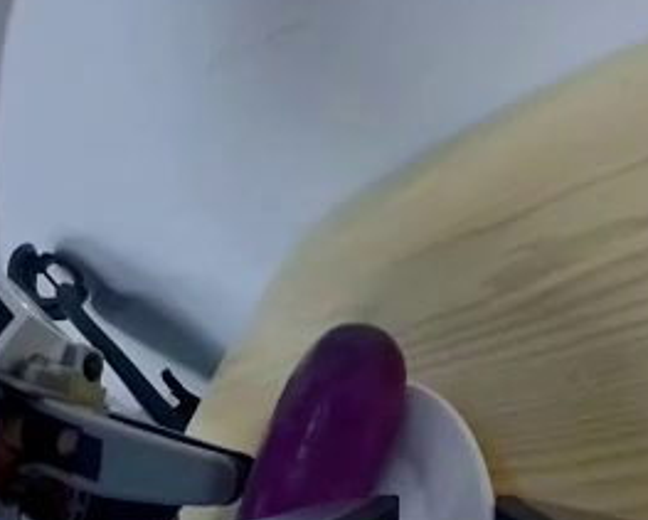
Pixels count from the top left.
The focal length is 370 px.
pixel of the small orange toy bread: not found
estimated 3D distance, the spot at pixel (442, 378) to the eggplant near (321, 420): 6.6 cm
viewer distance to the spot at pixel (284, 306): 40.0 cm
